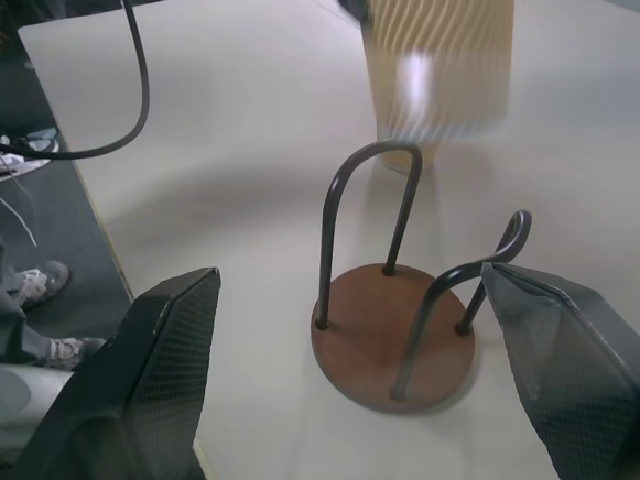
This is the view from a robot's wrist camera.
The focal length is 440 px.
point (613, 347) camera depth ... 0.064 m
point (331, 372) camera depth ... 0.264 m
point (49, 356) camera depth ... 0.994 m
